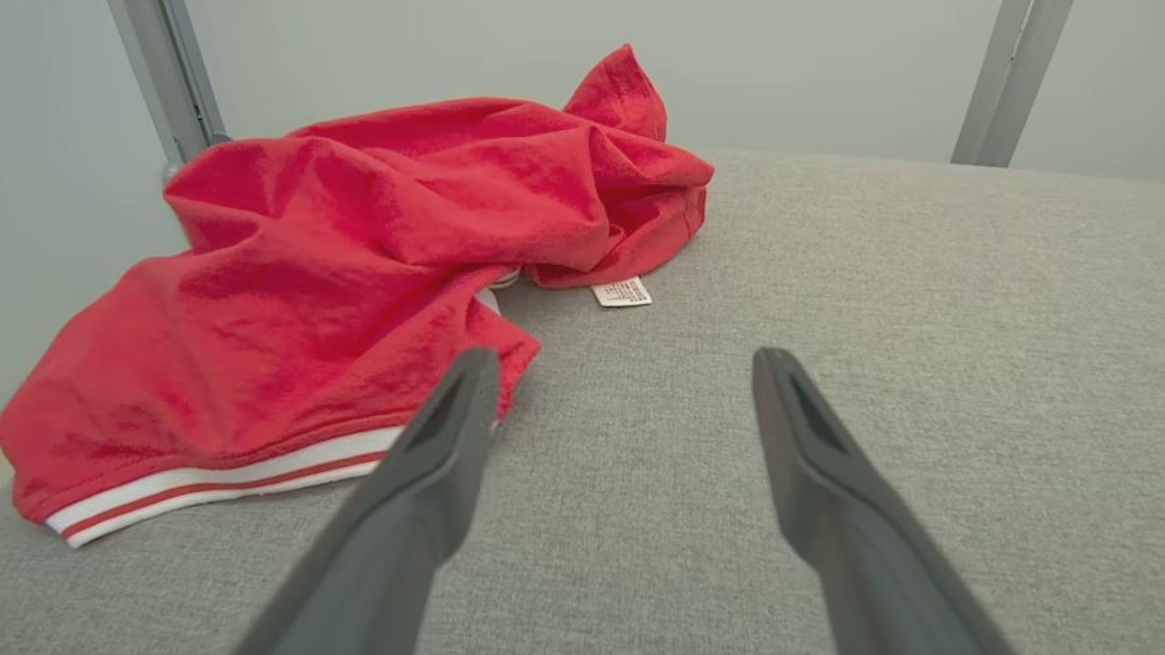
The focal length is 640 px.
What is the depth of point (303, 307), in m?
0.239
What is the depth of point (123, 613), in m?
0.204
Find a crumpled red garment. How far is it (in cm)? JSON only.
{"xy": [330, 287], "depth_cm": 23.7}
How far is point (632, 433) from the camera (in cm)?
25.3
